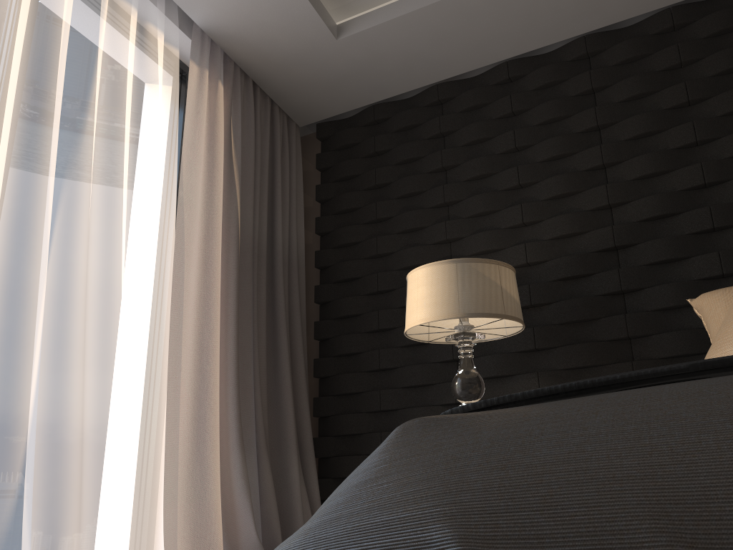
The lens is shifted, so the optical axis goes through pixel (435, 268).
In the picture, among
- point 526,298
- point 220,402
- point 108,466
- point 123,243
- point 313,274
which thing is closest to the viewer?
point 108,466

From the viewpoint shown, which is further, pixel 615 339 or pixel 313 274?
pixel 313 274

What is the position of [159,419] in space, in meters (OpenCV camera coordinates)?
(-1.04, 0.57, 2.37)

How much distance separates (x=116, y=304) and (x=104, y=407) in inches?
13.8

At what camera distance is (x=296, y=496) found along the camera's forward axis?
280cm

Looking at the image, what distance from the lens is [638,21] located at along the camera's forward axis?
306 cm

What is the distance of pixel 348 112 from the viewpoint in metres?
3.75

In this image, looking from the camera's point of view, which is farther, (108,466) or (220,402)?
(220,402)

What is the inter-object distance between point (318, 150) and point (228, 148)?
2.84 ft

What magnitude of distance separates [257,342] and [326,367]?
47cm

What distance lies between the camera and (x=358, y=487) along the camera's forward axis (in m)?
0.64

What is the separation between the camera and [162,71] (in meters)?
2.62

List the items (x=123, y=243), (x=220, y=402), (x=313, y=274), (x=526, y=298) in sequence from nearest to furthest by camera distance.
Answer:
(x=123, y=243) → (x=220, y=402) → (x=526, y=298) → (x=313, y=274)

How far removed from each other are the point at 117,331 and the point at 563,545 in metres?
2.11

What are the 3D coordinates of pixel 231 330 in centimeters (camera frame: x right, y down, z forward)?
(-87, 26, 268)

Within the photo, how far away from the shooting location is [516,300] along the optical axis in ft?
7.73

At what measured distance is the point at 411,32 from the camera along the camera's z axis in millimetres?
3005

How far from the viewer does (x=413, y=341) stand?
3048 millimetres

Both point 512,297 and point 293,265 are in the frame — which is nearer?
point 512,297

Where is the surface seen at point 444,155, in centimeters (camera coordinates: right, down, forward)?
(5, -59, 325)

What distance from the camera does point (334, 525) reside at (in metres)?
0.60

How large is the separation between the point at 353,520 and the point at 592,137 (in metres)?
2.64

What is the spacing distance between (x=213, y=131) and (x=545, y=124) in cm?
157
